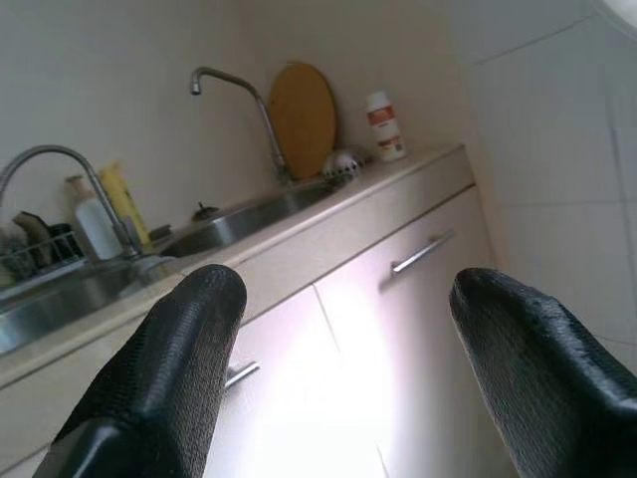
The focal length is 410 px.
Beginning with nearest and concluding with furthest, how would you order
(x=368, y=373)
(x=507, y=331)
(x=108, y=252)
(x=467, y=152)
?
(x=507, y=331), (x=368, y=373), (x=467, y=152), (x=108, y=252)

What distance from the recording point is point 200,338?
0.234ft

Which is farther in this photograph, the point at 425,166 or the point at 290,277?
the point at 425,166

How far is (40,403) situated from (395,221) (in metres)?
0.516

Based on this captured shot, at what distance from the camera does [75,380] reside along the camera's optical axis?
41.0 centimetres

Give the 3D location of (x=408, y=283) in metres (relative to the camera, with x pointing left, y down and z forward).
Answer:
(-0.152, 0.078, 0.687)

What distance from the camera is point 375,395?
2.175ft

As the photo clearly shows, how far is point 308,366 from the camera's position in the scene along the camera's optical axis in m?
0.580

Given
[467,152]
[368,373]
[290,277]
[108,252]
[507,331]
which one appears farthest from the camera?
[108,252]

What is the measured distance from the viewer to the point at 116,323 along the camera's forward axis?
43.2cm

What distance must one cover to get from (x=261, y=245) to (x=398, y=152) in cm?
41.4

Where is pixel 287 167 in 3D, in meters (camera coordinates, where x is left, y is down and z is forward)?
(0.089, -0.191, 1.108)

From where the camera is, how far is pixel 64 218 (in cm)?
90.9

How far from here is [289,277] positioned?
21.75 inches

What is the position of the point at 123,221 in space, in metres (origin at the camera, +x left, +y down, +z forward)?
(0.414, -0.033, 0.850)

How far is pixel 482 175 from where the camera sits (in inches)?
30.25

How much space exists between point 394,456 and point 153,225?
2.476 ft

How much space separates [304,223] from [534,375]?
0.504m

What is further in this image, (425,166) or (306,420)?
(425,166)

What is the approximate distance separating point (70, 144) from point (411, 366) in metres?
0.867

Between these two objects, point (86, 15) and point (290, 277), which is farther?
point (86, 15)

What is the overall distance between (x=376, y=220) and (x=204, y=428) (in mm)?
577

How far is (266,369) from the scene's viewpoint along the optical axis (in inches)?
21.27
